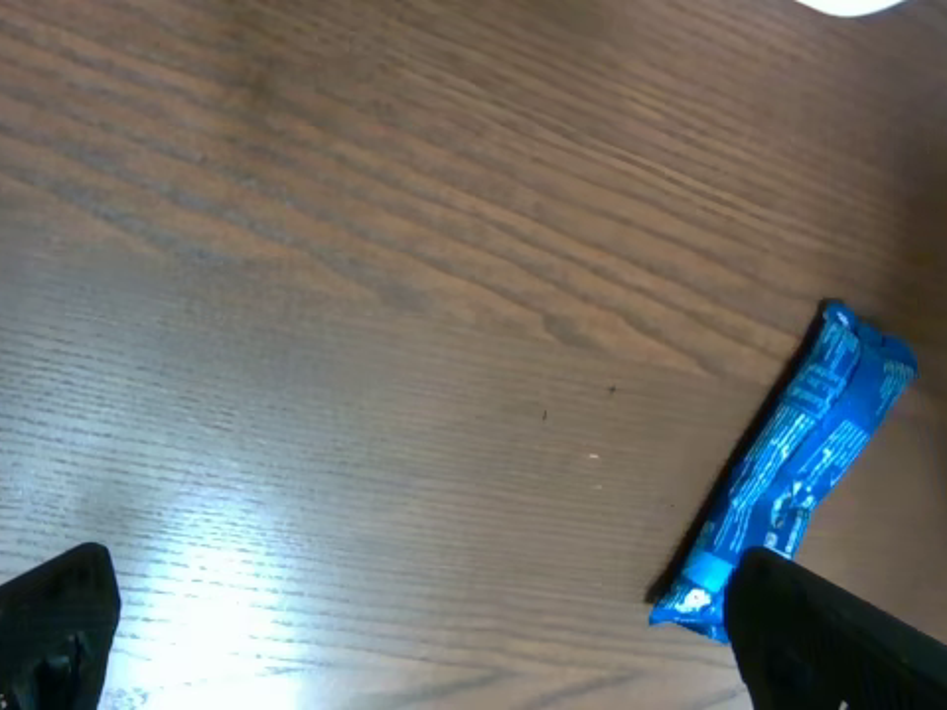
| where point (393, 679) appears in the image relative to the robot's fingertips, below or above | below |
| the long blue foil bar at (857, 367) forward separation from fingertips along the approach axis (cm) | 23.0 |
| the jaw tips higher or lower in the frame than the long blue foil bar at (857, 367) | lower |
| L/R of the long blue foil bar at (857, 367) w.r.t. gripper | right |
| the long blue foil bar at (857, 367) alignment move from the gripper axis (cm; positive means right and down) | 23.3, 8.1 |
